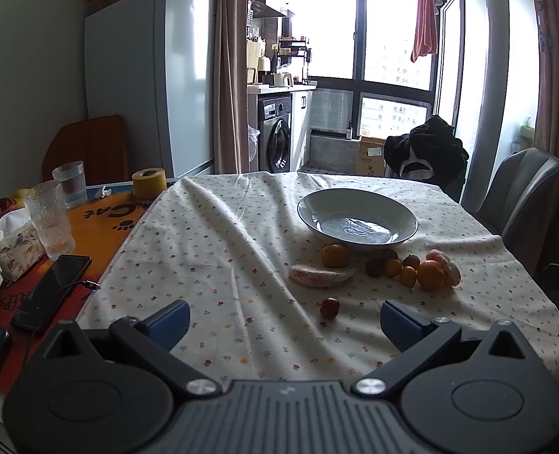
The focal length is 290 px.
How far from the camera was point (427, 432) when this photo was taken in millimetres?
40

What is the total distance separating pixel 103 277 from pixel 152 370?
14.47 inches

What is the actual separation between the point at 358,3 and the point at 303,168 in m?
1.894

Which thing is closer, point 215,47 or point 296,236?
point 296,236

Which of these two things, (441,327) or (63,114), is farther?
(63,114)

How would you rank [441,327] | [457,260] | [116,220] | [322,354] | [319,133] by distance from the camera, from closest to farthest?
[441,327] → [322,354] → [457,260] → [116,220] → [319,133]

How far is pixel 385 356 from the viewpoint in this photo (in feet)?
0.871

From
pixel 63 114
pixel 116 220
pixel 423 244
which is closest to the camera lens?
pixel 423 244

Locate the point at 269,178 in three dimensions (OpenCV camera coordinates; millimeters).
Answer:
(-25, -118, 691)

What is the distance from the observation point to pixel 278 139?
210.3cm

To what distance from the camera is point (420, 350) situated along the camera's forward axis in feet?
0.231

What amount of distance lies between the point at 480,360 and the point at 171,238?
45.7cm

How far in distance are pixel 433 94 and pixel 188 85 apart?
2.420 metres

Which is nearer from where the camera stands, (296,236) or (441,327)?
(441,327)

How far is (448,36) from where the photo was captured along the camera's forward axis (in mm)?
1800

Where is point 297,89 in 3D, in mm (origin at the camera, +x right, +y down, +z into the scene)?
(147, -1174, 2266)

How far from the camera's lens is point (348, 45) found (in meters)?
2.494

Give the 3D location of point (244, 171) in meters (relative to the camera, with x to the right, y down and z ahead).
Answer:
(-0.191, -0.304, 1.566)

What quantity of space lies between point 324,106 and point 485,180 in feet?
6.845

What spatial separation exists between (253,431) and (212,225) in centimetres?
46.5

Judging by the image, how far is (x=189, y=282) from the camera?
0.362 meters

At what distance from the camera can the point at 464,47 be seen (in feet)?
4.768

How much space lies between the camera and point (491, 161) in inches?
45.26
